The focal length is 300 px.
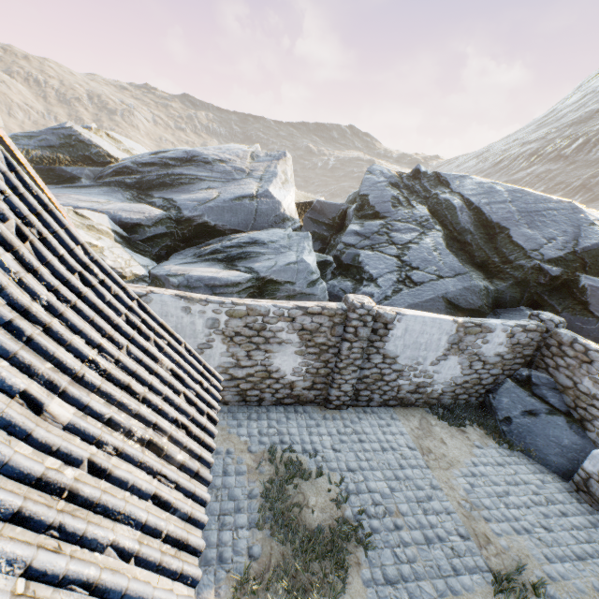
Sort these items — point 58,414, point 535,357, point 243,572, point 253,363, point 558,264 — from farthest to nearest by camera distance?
1. point 558,264
2. point 535,357
3. point 253,363
4. point 243,572
5. point 58,414

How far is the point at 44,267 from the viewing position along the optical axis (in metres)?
2.67

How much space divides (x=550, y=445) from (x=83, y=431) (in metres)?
10.4

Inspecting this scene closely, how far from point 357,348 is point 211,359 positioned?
12.0 ft

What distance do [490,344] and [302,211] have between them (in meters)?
14.5

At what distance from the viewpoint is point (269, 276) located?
34.9ft

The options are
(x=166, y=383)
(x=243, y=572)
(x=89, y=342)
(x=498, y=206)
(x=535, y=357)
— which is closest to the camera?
(x=89, y=342)

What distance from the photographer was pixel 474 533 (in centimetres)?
582

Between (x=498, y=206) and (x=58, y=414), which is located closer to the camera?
(x=58, y=414)

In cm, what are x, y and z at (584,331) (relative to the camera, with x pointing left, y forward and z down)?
(-928, 975, 105)

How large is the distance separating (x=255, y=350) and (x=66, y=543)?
5649 mm

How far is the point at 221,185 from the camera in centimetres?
1661

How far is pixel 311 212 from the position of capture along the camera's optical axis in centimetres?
1917

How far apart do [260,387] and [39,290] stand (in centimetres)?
599

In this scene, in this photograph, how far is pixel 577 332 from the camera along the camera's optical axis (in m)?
9.88

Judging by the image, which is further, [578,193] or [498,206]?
[578,193]

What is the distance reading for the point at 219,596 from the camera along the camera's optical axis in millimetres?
4375

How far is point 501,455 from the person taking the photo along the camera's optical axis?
308 inches

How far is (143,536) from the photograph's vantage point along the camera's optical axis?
6.84 feet

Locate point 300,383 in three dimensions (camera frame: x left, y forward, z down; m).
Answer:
(-0.04, 8.00, 2.24)

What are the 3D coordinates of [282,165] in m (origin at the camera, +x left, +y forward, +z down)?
(1.11, 19.25, -8.63)

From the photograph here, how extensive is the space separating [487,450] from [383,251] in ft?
25.2

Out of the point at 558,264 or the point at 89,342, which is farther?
the point at 558,264
